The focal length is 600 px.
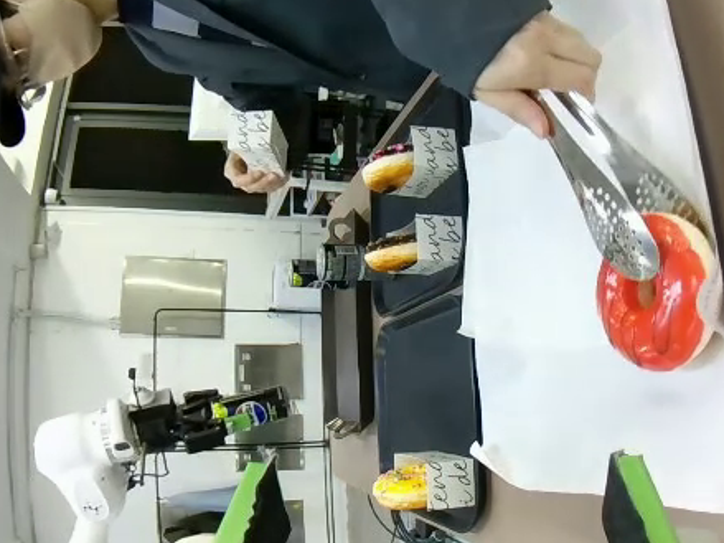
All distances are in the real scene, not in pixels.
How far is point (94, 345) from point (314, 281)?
3.326 metres

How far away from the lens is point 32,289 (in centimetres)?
386.3

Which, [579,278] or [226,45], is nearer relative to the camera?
[579,278]

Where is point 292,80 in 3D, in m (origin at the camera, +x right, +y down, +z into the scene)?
(-0.099, -0.264, 0.796)

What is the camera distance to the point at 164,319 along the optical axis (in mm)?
4105

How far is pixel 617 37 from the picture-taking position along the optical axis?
0.390 metres

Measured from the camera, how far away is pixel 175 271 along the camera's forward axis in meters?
4.203

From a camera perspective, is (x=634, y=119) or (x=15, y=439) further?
(x=15, y=439)

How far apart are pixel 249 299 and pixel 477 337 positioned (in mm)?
3903

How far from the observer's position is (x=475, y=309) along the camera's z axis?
52.7 cm

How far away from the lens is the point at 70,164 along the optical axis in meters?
4.105

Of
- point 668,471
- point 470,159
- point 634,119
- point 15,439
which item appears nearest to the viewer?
point 668,471

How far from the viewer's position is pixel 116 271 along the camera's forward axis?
13.370ft

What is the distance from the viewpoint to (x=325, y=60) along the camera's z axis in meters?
0.760

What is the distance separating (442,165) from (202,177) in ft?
13.059

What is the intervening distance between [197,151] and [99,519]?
3900mm

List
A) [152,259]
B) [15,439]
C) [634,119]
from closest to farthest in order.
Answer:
[634,119] → [15,439] → [152,259]

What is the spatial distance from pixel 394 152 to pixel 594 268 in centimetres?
33.4

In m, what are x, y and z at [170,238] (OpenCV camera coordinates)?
(-1.406, -0.247, 4.238)

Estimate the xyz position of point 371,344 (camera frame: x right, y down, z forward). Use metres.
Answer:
(0.015, 0.118, 0.971)

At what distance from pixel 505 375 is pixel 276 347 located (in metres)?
3.887

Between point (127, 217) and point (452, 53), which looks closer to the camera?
point (452, 53)

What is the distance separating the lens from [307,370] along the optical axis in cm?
430.6
